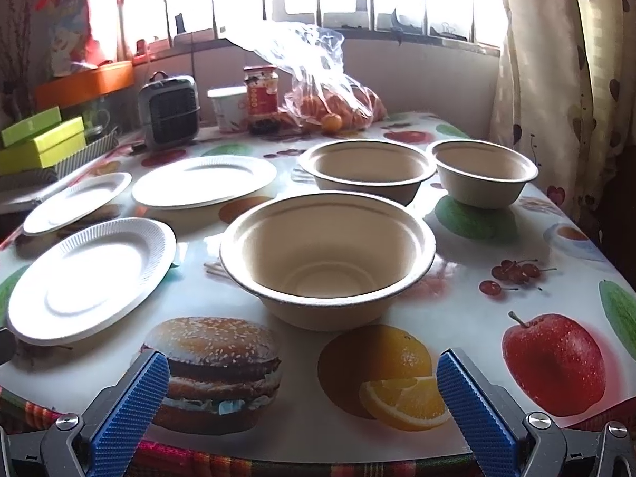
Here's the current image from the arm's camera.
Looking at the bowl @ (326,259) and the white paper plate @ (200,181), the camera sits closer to the bowl.
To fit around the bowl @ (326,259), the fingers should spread 0.117 m.
